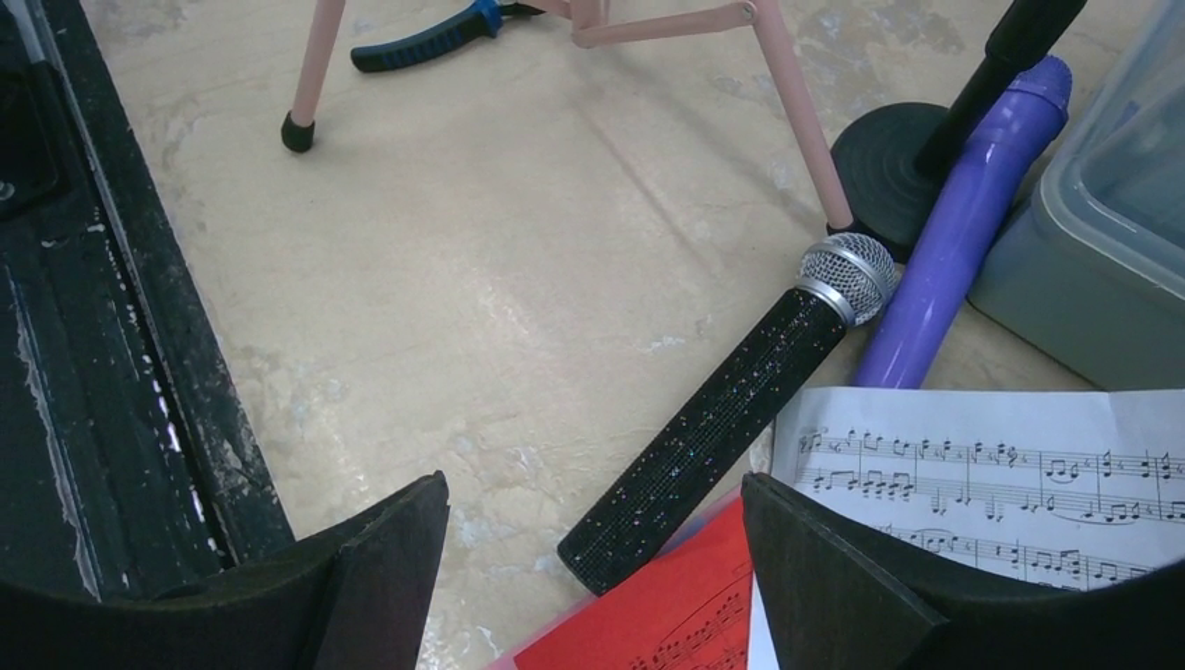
Prompt: Camera distance of the plastic box located at <1079, 285>?
A) 14 cm
B) 27 cm
C) 52 cm
D) 7 cm
Response: B

Prompt: Camera distance of the purple microphone located at <1022, 124>?
A) 32 cm
B) 66 cm
C) 95 cm
D) 46 cm
Response: A

Prompt: 5 cm of clearance, enough for the purple microphone located at <1022, 124>?
A) No
B) Yes
Response: B

Prompt: If I drew a straight line from the plastic box located at <1079, 285> to the purple microphone located at <1022, 124>, how long would it be?
A) 10 cm
B) 16 cm
Response: A

